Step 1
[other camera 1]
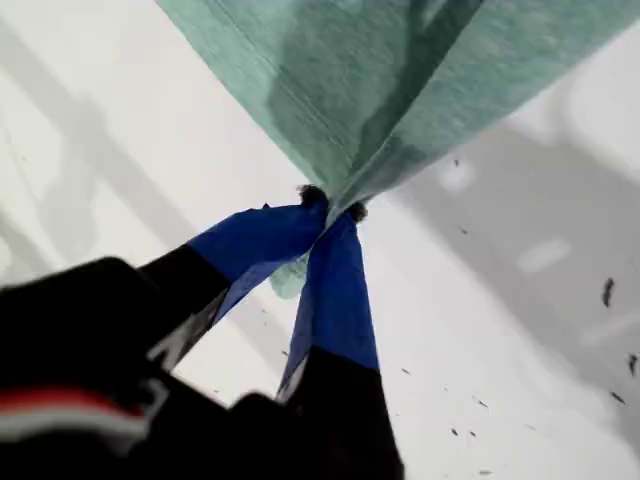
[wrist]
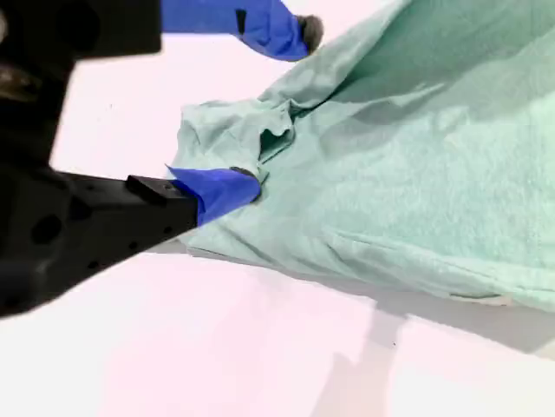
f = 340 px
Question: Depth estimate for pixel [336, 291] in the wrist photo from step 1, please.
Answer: Roughly 0.164 m from the viewpoint.

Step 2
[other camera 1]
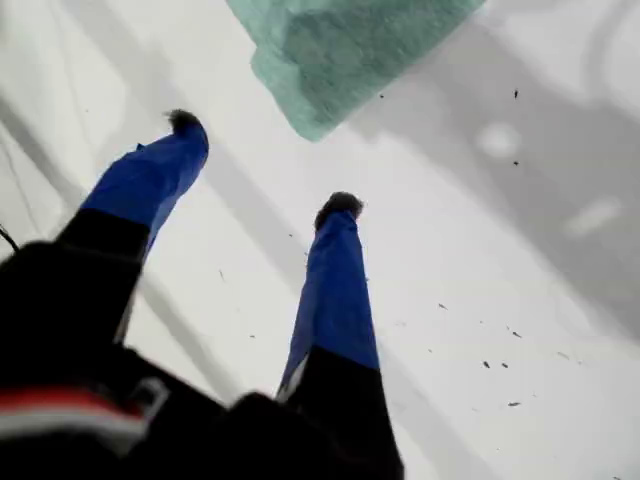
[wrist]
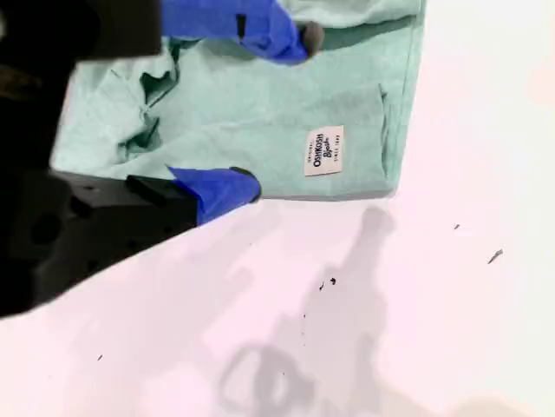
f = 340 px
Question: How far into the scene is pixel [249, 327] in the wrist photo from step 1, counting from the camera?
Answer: I'd say 0.183 m.

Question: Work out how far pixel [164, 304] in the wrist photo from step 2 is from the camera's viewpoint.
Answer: Its depth is about 0.233 m.

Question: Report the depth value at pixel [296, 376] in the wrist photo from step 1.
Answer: 0.156 m, roughly.

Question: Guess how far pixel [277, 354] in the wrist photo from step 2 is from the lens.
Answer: It's about 0.174 m away.

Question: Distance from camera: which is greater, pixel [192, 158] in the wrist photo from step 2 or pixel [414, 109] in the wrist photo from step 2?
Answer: pixel [192, 158] in the wrist photo from step 2

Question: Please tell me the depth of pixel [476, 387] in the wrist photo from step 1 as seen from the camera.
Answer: Close to 0.115 m.

